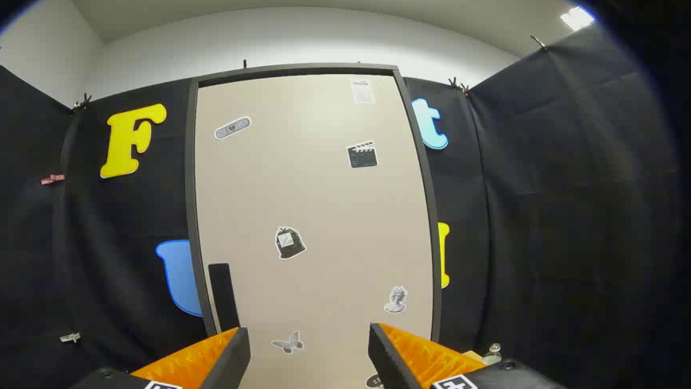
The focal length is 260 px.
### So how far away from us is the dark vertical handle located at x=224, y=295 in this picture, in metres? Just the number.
0.303

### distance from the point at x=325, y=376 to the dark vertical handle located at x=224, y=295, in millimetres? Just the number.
220

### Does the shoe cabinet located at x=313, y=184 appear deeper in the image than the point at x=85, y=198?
No

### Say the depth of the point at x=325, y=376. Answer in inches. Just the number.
12.3

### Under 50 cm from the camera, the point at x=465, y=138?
No

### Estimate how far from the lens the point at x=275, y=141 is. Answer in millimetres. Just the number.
361

